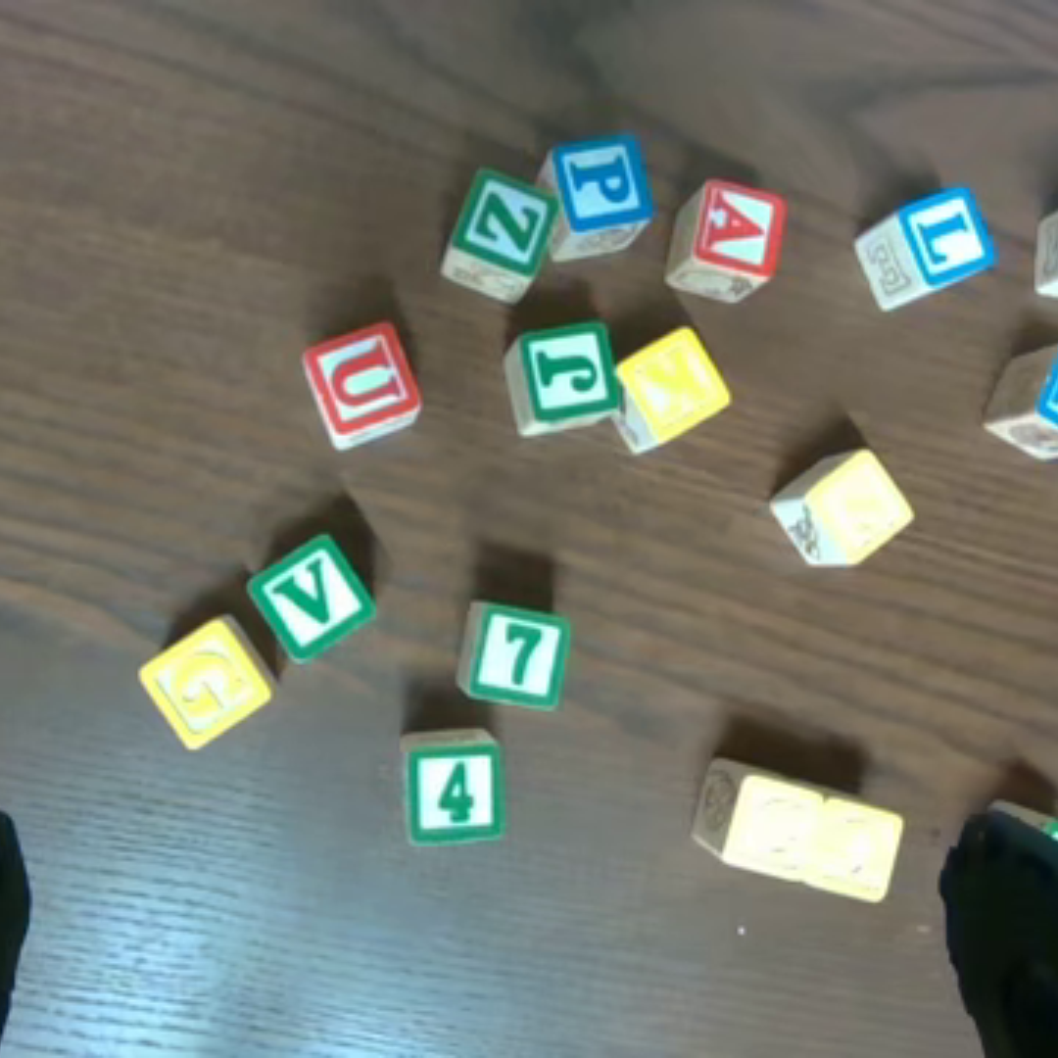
[request] If a caption for this image read 'the yellow block at pixel (677, 392) is on the left, the wooden block at pixel (207, 680) is on the right', would the caption contain an error?
[reply] yes
[request] If the arm carries something sideways from the yellow block at pixel (677, 392) to the wooden block at pixel (207, 680), which direction does it move across the picture, right or left?
[reply] left
